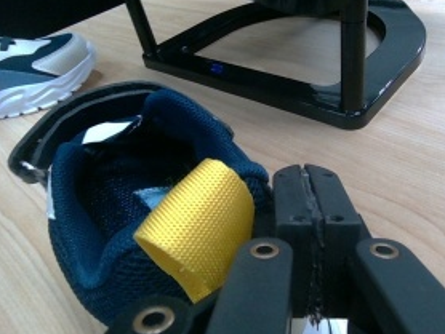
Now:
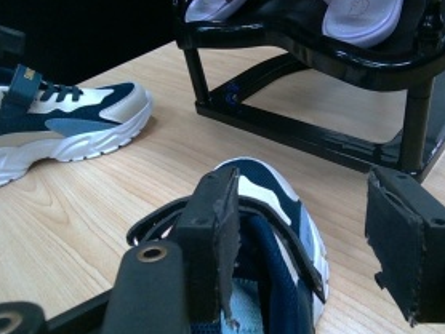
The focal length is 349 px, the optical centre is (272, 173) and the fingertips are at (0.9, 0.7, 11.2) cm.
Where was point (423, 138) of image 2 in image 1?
[363, 72]
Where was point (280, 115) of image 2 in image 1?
[231, 64]
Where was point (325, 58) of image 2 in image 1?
out of view
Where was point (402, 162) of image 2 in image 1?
[344, 101]
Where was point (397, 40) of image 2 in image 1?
out of view
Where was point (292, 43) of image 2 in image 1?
out of view
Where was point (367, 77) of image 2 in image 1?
[300, 1]
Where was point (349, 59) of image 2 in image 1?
out of view
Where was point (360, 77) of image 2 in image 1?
[294, 2]
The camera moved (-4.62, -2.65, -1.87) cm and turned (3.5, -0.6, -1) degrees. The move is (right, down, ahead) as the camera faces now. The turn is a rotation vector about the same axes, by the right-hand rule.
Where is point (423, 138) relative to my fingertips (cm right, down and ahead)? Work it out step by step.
In image 1: (363, 72)
Lens distortion: small
With the camera's turn undone = (363, 72) rotated by (-3.5, 0.6, 1) degrees = (367, 96)
Parallax in x = 367 - 423 = -56 px
Pixels from centre = 367 - 272 = 95 px
Depth = (focal length * move right - pixels from centre * move ahead) / parallax = (349 * (-4.62) - 95 * (-1.87)) / (-56) = (-1612.38 - (-177.65)) / (-56) = -1434.73 / (-56) = 25.6 cm
Right of the camera = (x - centre x) * depth / focal length = (423 - 272) * 25.6 / 349 = 11.1 cm
Down from the camera = (y - centre y) * depth / focal length = (138 - 173) * 25.6 / 349 = -2.6 cm
Offset = (right, down, depth) - fingertips = (11.1, -2.6, 25.6) - (0.9, 0.7, 11.2) = (10.2, -3.3, 14.4) cm
Between the fingers? no
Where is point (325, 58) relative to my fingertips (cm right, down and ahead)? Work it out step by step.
In image 1: out of view, so can't triangulate
Depth by eye ~ 23.9 cm
Right of the camera = (x - centre x) * depth / focal length = (325 - 272) * 23.9 / 349 = 3.6 cm
Down from the camera = (y - centre y) * depth / focal length = (58 - 173) * 23.9 / 349 = -7.9 cm
Offset = (right, down, depth) - fingertips = (3.6, -7.9, 23.9) - (0.9, 0.7, 11.2) = (2.7, -8.6, 12.7) cm
Between the fingers? no
